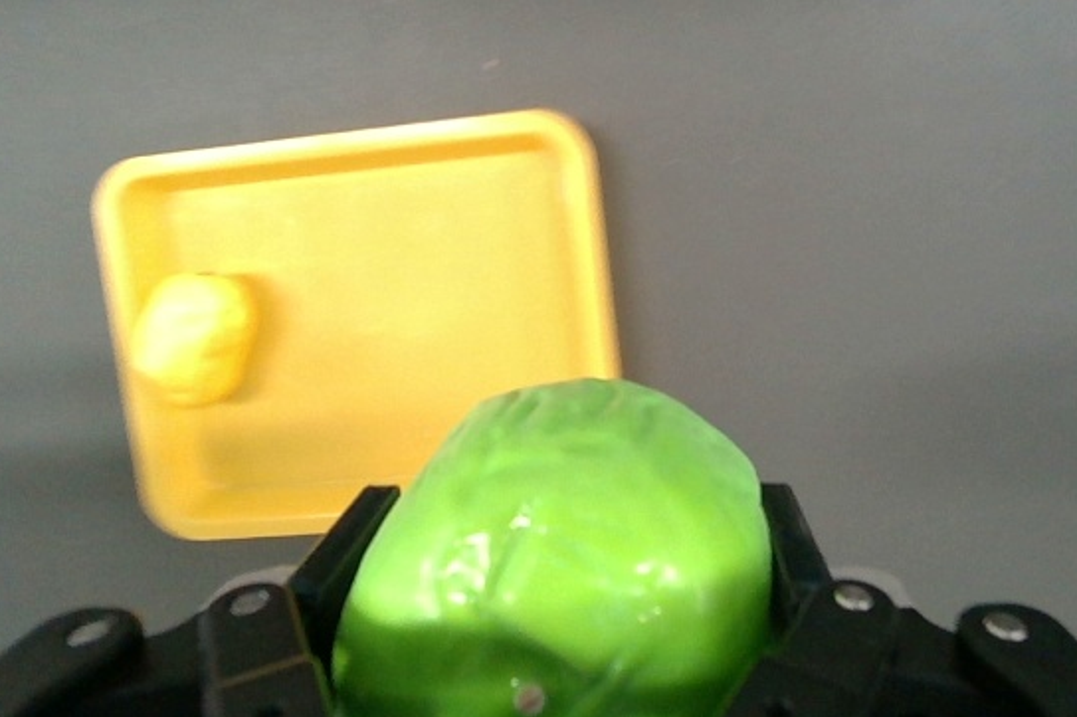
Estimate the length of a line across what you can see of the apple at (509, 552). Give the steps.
Physical size ~ 6.8 cm
Edges: (367, 552), (771, 552)
Apparent size = 771 - 367 = 404 px
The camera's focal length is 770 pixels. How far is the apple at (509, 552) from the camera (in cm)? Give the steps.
Depth = focal length * physical size / apparent size = 770 * 6.8 / 404 = 13.0 cm
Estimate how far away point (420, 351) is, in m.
0.525
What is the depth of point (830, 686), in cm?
8.7
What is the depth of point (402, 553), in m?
0.124
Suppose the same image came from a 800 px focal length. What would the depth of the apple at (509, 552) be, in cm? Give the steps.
Depth = focal length * physical size / apparent size = 800 * 6.8 / 404 = 13.5 cm
